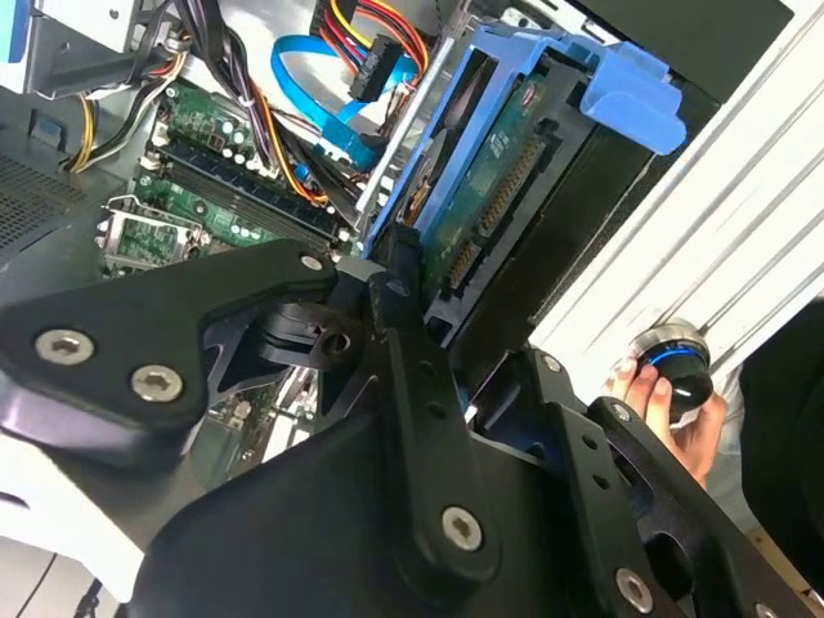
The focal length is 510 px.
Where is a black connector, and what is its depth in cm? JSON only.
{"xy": [376, 70], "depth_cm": 18.7}
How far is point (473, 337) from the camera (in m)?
0.12
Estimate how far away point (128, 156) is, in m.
0.38
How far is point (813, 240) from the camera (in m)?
0.41
